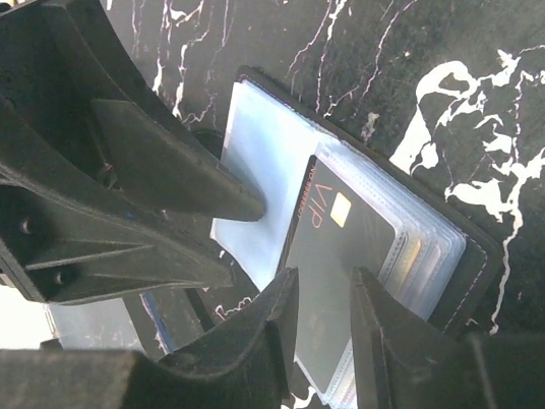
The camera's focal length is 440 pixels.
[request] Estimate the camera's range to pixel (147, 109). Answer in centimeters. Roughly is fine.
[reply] 21
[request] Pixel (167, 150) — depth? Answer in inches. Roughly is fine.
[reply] 8
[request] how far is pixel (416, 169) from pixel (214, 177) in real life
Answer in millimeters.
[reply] 98
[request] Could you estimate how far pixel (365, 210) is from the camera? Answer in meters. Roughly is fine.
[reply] 0.15
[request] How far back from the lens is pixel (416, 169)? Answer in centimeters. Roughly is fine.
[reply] 15
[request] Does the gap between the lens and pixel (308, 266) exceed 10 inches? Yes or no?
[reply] no
